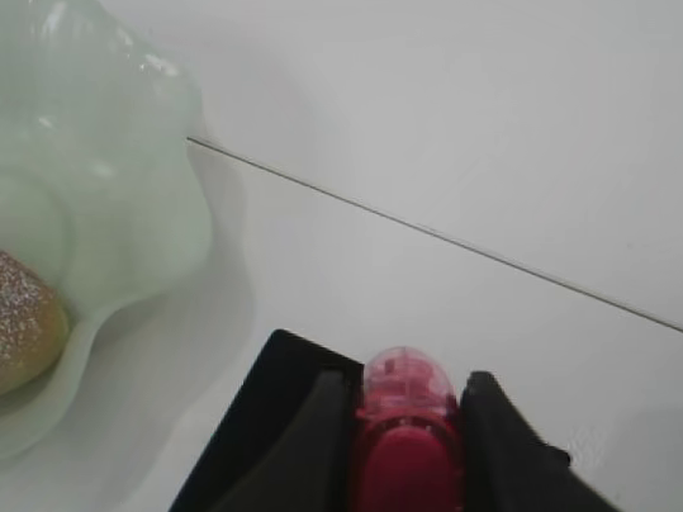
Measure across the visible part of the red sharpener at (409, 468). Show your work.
Real size ≈ 1.8 cm
Endpoints: (353, 466), (463, 470)
Apparent size = √((463 - 353)² + (470 - 466)²) = 110 px
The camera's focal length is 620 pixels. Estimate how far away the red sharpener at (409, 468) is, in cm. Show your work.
Depth = focal length · real size / apparent size = 620 · 1.8 / 110 = 10.1 cm
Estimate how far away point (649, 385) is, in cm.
26.1
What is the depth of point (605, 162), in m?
0.32
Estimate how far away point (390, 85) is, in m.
0.33
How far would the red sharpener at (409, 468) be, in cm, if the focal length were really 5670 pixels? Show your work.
Depth = focal length · real size / apparent size = 5670 · 1.8 / 110 = 92.8 cm
